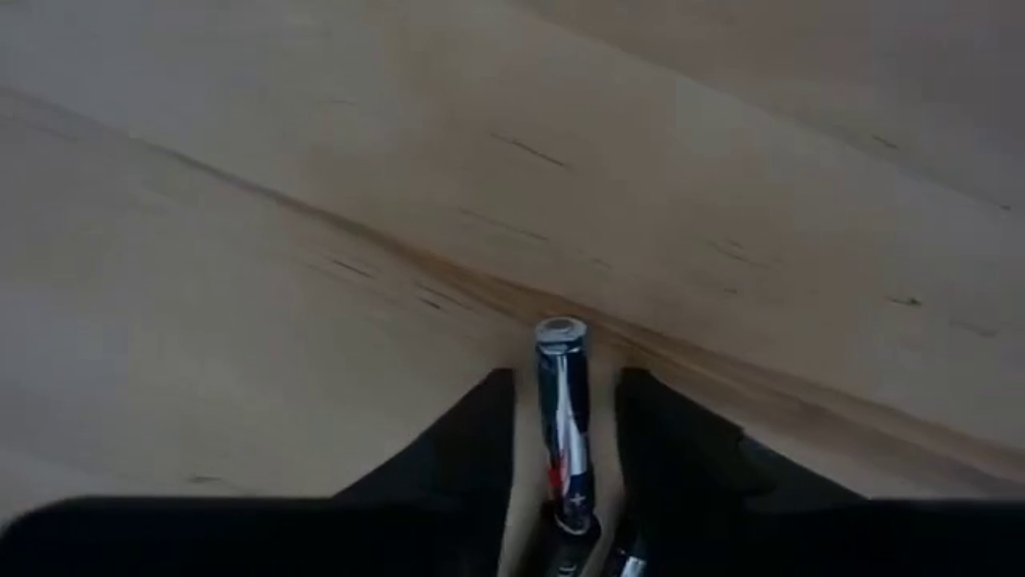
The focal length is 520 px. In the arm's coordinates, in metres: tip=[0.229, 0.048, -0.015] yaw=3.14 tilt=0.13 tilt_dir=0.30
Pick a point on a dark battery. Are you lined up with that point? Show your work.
Dark battery: pixel (561, 393)
Going straight down, the gripper lands at: (567, 380)
Gap right in the picture: about -0.001 m
Gap up in the picture: about 0.004 m
Picture right, in the arm's axes = (cos(yaw), sin(yaw)) = (cos(3.14), sin(3.14)) = (-1.000, 0.002)
Picture up, in the arm's axes = (-sin(yaw), cos(yaw)) = (-0.002, -1.000)
Move = gap right * picture right + gap up * picture up = -0.001 * (-1.000, 0.002) + 0.004 * (-0.002, -1.000) = (0.001, -0.004) m
Goal = tip + move = (0.229, 0.048) + (0.001, -0.004) = (0.230, 0.044) m
Length of the move = sqrt(0.001^2 + (-0.004)^2) = 0.004 m
Lined up (within 0.02 m)? 0.004 < 0.02, so yes
